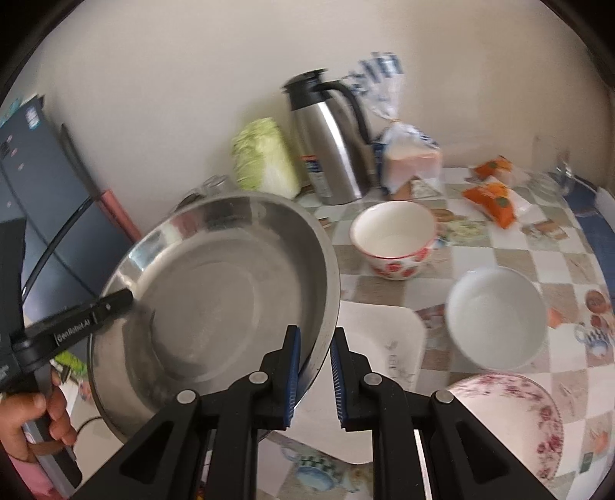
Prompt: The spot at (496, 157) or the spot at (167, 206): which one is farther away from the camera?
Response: The spot at (167, 206)

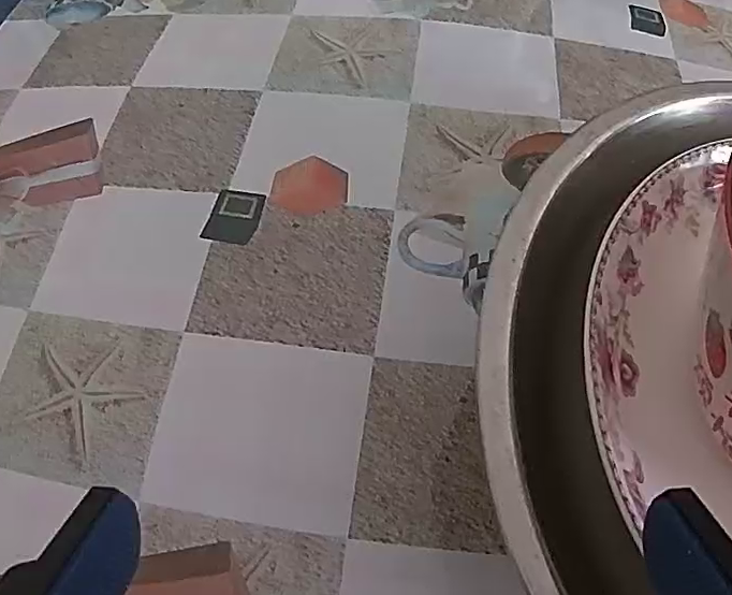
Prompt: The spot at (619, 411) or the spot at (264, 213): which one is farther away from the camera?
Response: The spot at (264, 213)

